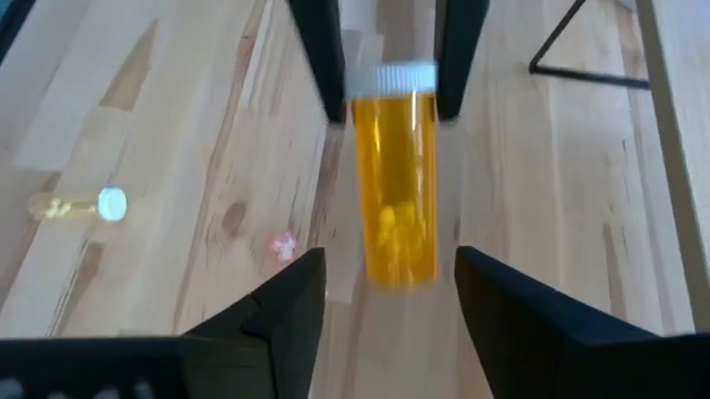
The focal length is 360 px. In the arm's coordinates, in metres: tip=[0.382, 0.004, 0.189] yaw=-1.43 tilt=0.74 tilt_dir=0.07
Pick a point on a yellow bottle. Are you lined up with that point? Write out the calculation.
Yellow bottle: at (50, 205)
Going straight down, the gripper lands at: (359, 312)
Gap right in the picture: about -0.258 m
Gap up in the picture: about 0.081 m
Picture right, in the arm's axes = (cos(yaw), sin(yaw)) = (cos(-1.43), sin(-1.43)) = (0.140, -0.990)
Picture up, in the arm's axes = (-sin(yaw), cos(yaw)) = (0.990, 0.140)
Move = gap right * picture right + gap up * picture up = -0.258 * (0.140, -0.990) + 0.081 * (0.990, 0.140) = (0.044, 0.267) m
Goal = tip + move = (0.382, 0.004) + (0.044, 0.267) = (0.426, 0.271) m
Length of the move = sqrt(0.044^2 + 0.267^2) = 0.271 m
Lined up (within 0.02 m)? 0.271 >= 0.02, so no
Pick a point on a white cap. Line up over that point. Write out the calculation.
White cap: at (112, 208)
Going straight down, the gripper lands at: (359, 312)
Gap right in the picture: about -0.201 m
Gap up in the picture: about 0.076 m
Picture right, in the arm's axes = (cos(yaw), sin(yaw)) = (cos(-1.43), sin(-1.43)) = (0.140, -0.990)
Picture up, in the arm's axes = (-sin(yaw), cos(yaw)) = (0.990, 0.140)
Move = gap right * picture right + gap up * picture up = -0.201 * (0.140, -0.990) + 0.076 * (0.990, 0.140) = (0.047, 0.210) m
Goal = tip + move = (0.382, 0.004) + (0.047, 0.210) = (0.429, 0.214) m
Length of the move = sqrt(0.047^2 + 0.210^2) = 0.215 m
Lined up already (within 0.02 m)? 0.215 >= 0.02, so no
